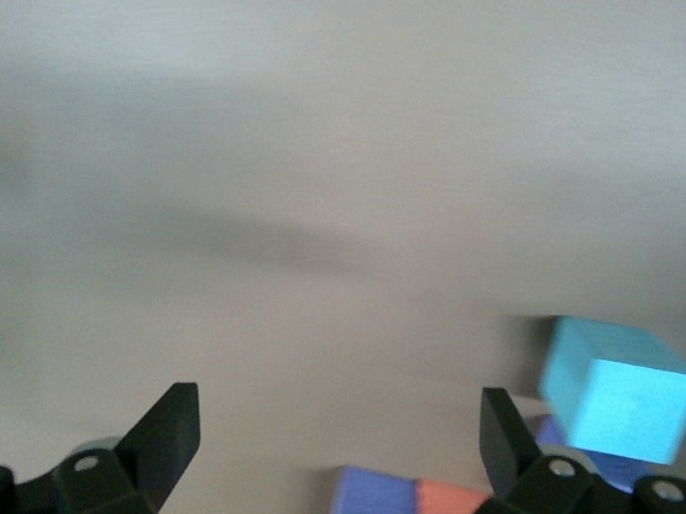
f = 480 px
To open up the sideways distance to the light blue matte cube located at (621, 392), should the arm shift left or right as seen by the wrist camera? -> left
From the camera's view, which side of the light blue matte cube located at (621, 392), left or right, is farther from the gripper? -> right
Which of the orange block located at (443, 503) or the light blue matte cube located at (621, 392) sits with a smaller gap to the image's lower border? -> the orange block
